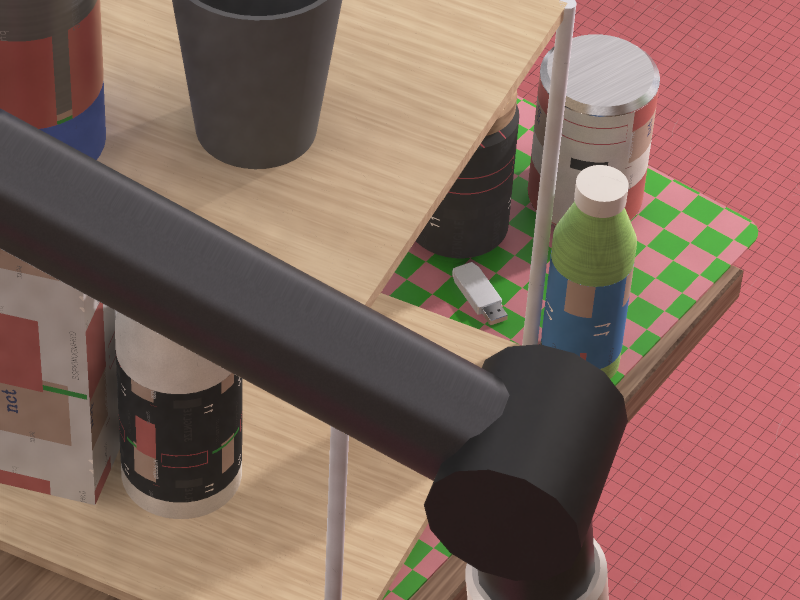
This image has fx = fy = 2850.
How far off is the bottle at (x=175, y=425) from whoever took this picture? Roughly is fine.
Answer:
5 ft
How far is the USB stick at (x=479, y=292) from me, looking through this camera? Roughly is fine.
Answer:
6 ft
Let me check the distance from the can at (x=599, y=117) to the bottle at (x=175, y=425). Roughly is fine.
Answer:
1 ft
